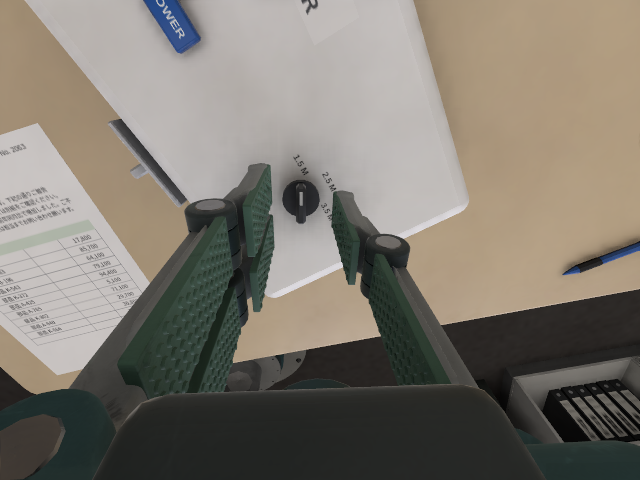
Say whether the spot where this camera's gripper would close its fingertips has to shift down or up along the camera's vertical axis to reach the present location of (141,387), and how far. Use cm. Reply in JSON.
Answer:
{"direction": "down", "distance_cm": 3.9}

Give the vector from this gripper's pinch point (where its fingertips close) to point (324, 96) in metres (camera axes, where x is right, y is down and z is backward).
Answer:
(0.013, -0.084, -0.013)

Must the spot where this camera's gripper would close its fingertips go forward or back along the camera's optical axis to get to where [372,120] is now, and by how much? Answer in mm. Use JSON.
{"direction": "forward", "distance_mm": 21}

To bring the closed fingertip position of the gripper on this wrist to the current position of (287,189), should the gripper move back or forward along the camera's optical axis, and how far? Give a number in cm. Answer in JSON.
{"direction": "forward", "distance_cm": 3.5}

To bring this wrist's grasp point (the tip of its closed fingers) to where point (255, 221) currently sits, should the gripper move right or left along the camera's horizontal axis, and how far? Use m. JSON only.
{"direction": "left", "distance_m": 0.019}

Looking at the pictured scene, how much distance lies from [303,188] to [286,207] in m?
0.026

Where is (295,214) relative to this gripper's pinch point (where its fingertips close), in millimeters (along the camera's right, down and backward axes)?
(-8, -10, -45)

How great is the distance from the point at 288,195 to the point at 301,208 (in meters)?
0.019

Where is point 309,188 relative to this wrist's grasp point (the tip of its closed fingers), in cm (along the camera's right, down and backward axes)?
(0.3, -2.8, -3.6)

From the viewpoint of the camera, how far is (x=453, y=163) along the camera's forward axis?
8.49 inches

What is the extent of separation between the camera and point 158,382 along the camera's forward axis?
6.0 cm

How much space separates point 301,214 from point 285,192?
2.2 centimetres

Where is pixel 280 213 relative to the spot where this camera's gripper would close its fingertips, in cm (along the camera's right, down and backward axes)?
(-2.1, -1.1, -5.0)

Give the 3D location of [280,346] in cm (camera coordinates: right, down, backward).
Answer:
(-5.7, 15.4, -41.7)

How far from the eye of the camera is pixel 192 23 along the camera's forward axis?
6.52 inches

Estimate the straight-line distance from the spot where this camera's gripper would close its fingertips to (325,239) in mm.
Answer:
66

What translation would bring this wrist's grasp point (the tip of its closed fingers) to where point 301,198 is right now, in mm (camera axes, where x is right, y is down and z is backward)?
(-2, -19, -22)

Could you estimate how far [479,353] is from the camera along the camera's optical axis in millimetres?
1551

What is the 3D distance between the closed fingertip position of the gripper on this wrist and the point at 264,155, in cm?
6.4

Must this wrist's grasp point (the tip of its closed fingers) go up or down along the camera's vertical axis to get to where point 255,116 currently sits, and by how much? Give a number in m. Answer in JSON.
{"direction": "up", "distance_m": 0.072}
